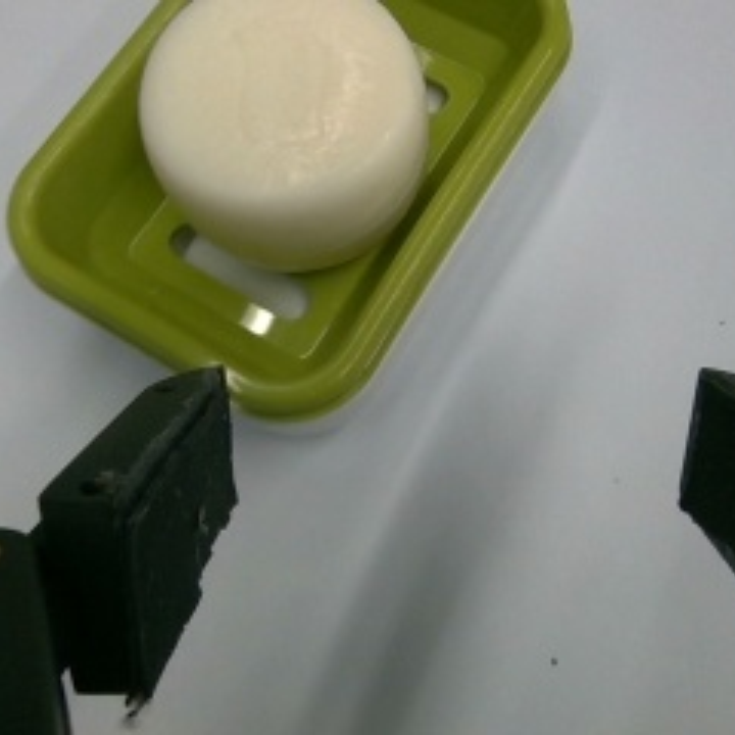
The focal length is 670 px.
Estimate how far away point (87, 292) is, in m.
0.143
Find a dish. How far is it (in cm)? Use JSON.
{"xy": [87, 206], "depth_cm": 16.1}
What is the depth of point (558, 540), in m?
0.163
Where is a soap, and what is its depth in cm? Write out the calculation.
Position in the image: (283, 127)
Opposite edges: (148, 160), (424, 160)
Size in the image = 424 - 148 = 276 px
True size ~ 6.1 cm
Depth = focal length * true size / size in the image = 670 * 6.1 / 276 = 14.8 cm
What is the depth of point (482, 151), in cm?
15.0
